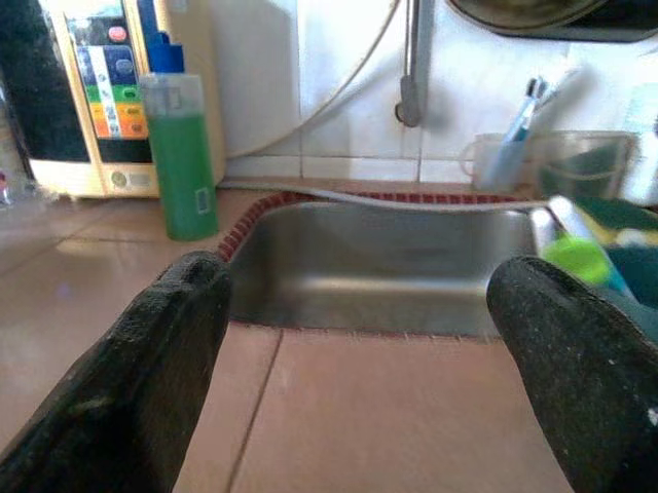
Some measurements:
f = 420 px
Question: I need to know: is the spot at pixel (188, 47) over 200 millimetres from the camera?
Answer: Yes.

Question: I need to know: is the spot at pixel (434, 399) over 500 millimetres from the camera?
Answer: No.

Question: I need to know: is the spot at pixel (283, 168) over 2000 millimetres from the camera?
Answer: No.

